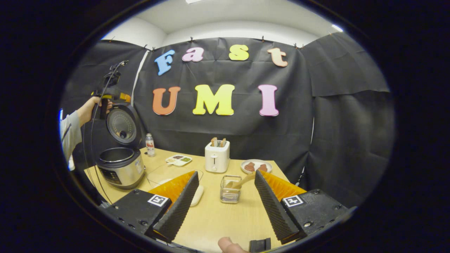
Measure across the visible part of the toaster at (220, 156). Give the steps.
True size ≈ 13.3 cm
Endpoints: (205, 156), (229, 156)
Size in the image = 229 - 205 = 24 px
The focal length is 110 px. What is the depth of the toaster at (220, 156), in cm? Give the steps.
Distance from the camera = focal length · true size / size in the image = 110 · 13.3 / 24 = 61.0 cm
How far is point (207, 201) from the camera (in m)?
0.34
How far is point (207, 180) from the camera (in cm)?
49.9
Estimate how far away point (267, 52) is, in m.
0.82
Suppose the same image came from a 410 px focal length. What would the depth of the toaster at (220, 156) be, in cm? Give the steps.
Distance from the camera = focal length · true size / size in the image = 410 · 13.3 / 24 = 227.2 cm
